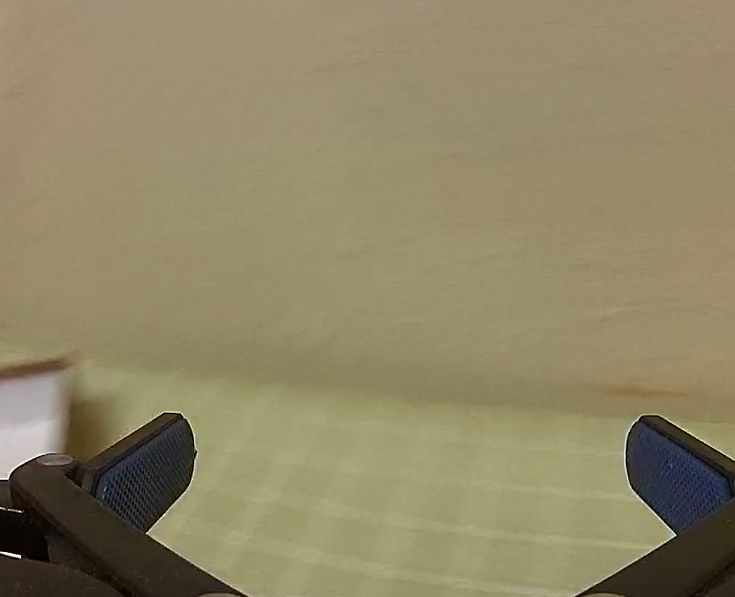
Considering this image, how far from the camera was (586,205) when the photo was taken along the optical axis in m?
0.357

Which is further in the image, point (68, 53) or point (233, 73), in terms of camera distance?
point (68, 53)

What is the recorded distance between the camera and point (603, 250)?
0.365 metres

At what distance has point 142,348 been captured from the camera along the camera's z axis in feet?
1.651

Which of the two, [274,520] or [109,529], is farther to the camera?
[274,520]

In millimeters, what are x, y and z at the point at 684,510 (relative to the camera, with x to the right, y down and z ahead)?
(55, 38, 103)

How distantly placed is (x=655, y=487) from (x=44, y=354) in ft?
1.648

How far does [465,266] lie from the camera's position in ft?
1.299

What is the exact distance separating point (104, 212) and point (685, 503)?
0.449 metres

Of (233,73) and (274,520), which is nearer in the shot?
(274,520)

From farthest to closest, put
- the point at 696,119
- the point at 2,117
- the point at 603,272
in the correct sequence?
the point at 2,117, the point at 603,272, the point at 696,119

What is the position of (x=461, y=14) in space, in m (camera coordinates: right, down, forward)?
(0.050, -0.154, 0.333)

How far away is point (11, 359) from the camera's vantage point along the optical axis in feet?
1.599

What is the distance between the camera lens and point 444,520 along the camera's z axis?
12.61 inches

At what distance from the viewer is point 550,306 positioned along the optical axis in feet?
1.278

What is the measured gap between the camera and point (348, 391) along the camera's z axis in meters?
0.458

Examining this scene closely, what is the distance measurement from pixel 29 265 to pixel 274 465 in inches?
11.74

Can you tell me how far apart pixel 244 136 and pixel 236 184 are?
0.033m

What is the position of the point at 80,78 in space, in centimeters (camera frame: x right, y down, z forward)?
(-20.6, -15.3, 42.1)

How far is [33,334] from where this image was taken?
1.764 ft

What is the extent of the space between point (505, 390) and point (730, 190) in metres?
0.190

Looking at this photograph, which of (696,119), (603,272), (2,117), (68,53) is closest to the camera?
(696,119)

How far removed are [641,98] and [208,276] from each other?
0.305m
